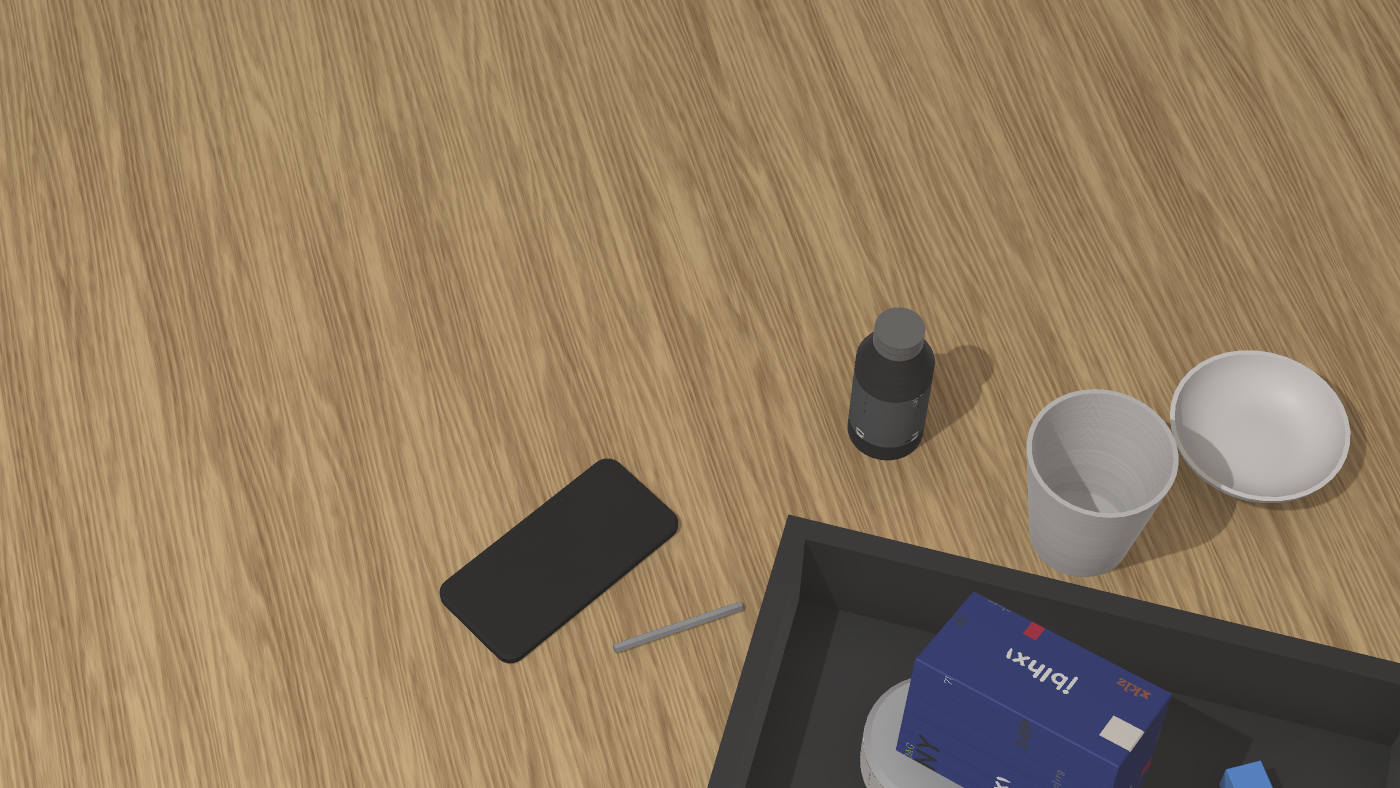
Which is closest to the camera between the bowl seen at (1259, 426) and the box seen at (1026, 708)?
1: the box
2: the bowl
Answer: 1
Which is closest to the camera between the surface at (979, 713) and the surface at (1070, 500)?
1: the surface at (979, 713)
2: the surface at (1070, 500)
Answer: 1
Which is closest to the camera between the surface at (1160, 267) and the surface at (783, 613)?
1: the surface at (1160, 267)
2: the surface at (783, 613)
Answer: 2
What's the depth of the bottle seen at (891, 386) in this frame?
1: 4.8 feet
2: 9.8 feet
Answer: 1
How far is the phone seen at (558, 560) from me, looking through this camera?
1: 8.4 feet
2: 4.8 feet
3: 2.8 feet
4: 14.4 feet
Answer: 2
Is the surface at (1097, 534) less than 10 feet out from the lens?
1: No
2: Yes
Answer: 2
Find the real distance, not the image one, between the box seen at (1026, 708) and the bowl seen at (1259, 426).
1: 1.1 feet
2: 0.8 feet
Answer: 1
Where along the depth axis is the surface at (1042, 477), counting from the camera?
1: 3.3 feet
2: 2.3 feet
3: 4.9 feet
Answer: 3
